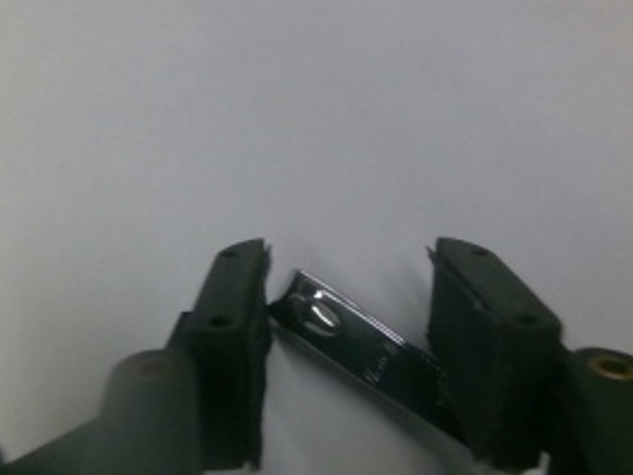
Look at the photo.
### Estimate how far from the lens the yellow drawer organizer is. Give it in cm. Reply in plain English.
I can't find the yellow drawer organizer in this picture.

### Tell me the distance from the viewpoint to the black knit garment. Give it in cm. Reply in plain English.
I don't see the black knit garment anywhere in the frame.

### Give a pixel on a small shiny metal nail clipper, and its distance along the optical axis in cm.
[360, 351], 8.8 cm

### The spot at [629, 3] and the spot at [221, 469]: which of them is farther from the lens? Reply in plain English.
The spot at [629, 3] is farther.

